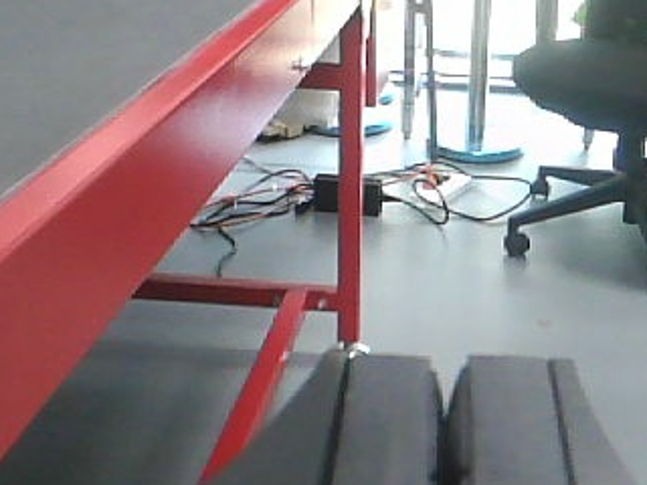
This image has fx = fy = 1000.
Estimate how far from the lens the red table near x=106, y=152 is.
around 0.59 m
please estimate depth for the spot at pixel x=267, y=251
around 2.34 m
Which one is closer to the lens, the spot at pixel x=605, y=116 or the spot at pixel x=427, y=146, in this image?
the spot at pixel x=605, y=116
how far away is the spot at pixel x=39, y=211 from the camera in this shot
around 0.48 m
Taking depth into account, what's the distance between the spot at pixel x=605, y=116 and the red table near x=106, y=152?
around 1.61 m
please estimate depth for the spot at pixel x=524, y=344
around 1.92 m
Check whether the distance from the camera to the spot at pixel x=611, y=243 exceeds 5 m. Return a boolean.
false
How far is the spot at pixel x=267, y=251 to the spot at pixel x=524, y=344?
around 0.69 m
